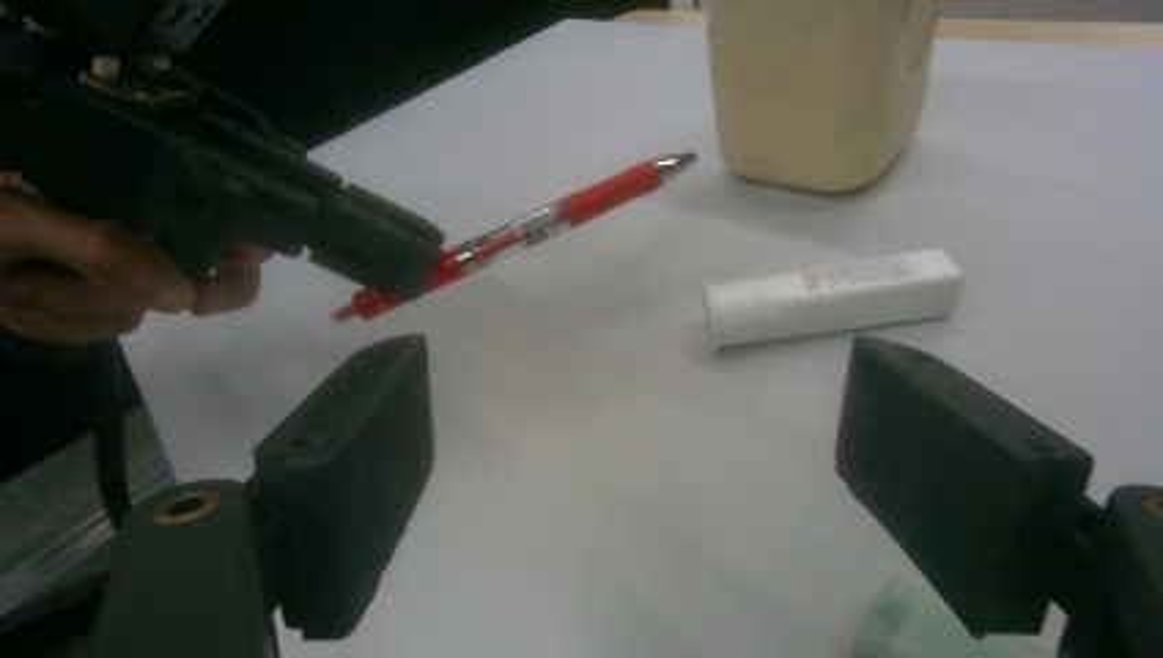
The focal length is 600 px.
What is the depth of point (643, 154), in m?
0.370
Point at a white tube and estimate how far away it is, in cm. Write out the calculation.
Location: (898, 289)
Opposite edges: (709, 318), (962, 279)
Apparent size = √((962 − 709)² + (318 − 279)²) = 256 px
Real size ≈ 8.9 cm
Depth = focal length × real size ÷ apparent size = 600 × 8.9 ÷ 256 = 20.9 cm
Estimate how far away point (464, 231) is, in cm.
34.7
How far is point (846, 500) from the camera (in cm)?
17.8
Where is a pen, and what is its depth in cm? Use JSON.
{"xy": [574, 209], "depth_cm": 21.7}
